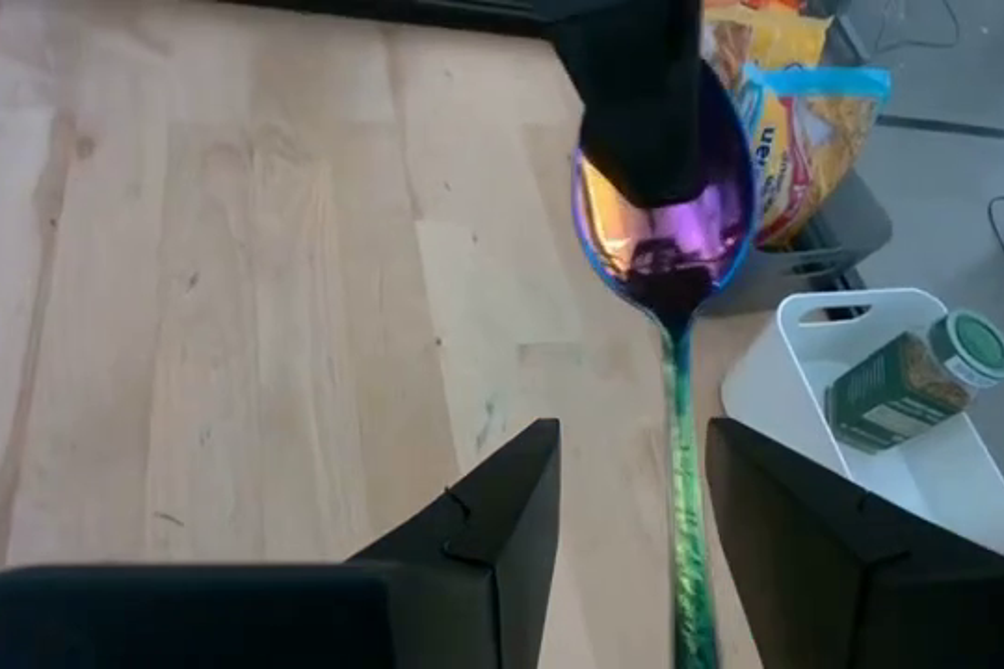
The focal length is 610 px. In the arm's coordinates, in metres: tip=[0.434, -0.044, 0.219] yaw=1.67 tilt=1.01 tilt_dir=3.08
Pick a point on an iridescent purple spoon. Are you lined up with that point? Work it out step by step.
Iridescent purple spoon: pixel (662, 235)
Spot straight below the gripper: (474, 646)
Error right in the picture ≈ 0.001 m
Error up in the picture ≈ 0.033 m
Picture right, in the arm's axes = (cos(yaw), sin(yaw)) = (cos(1.67), sin(1.67)) = (-0.099, 0.995)
Picture up, in the arm's axes = (-sin(yaw), cos(yaw)) = (-0.995, -0.099)
Move = error right · picture right + error up · picture up = 0.001 · (-0.099, 0.995) + 0.033 · (-0.995, -0.099) = (-0.033, -0.002) m
Goal = tip + move = (0.434, -0.044) + (-0.033, -0.002) = (0.401, -0.046) m
Length of the move = √((-0.033)² + (-0.002)²) = 0.033 m
Lined up (within 0.02 m)? 0.033 ≥ 0.02, so no
